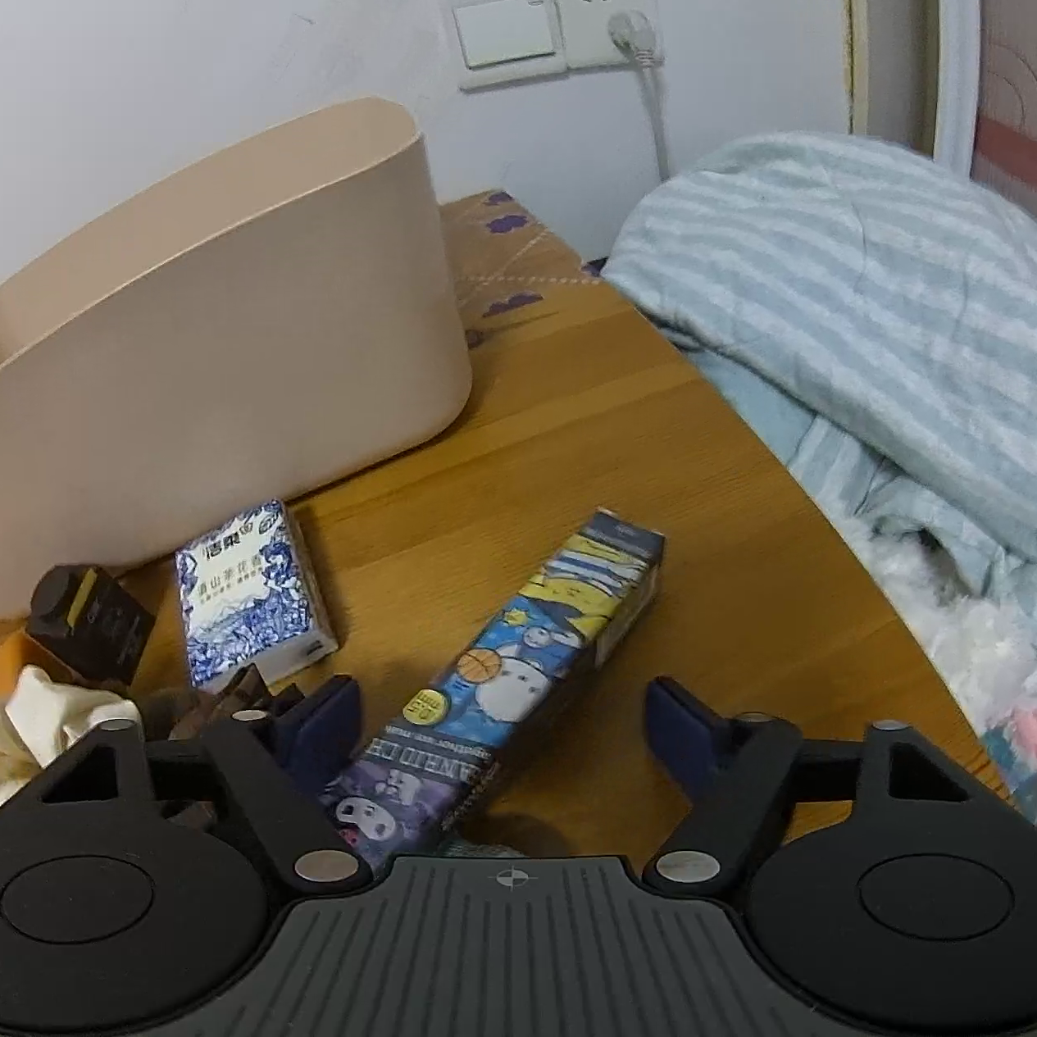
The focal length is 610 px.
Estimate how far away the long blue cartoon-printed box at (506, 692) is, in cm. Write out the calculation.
Real size: about 2.5 cm
Edge pixels: (464, 650), (540, 726)
Size in pixels = sqrt((540 - 464)^2 + (726 - 650)^2) = 107 px
Distance = focal length * real size / size in pixels = 610 * 2.5 / 107 = 14.3 cm
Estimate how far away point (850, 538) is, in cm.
26.5
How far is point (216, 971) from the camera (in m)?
0.039
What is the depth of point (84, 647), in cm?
18.1
